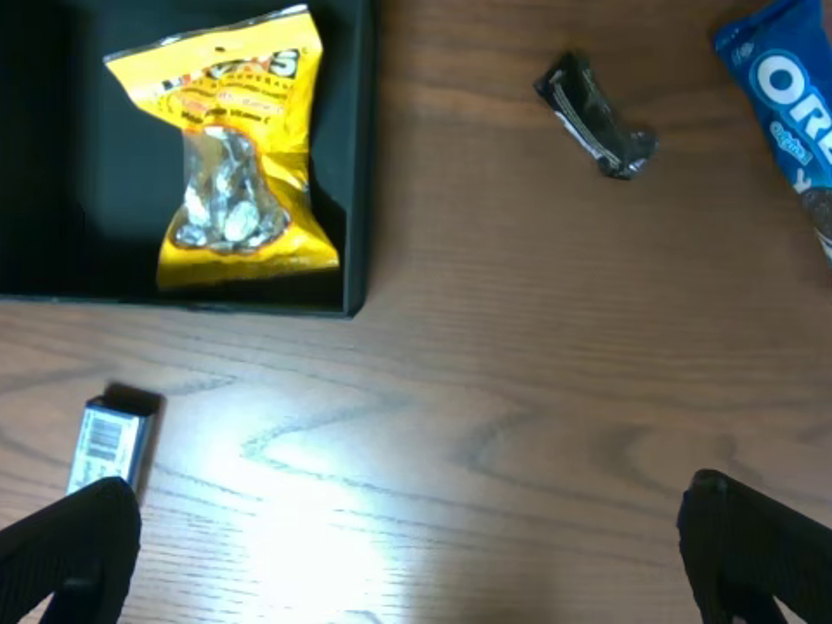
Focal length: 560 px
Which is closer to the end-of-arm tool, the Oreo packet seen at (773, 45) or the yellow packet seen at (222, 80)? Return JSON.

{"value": "yellow packet"}

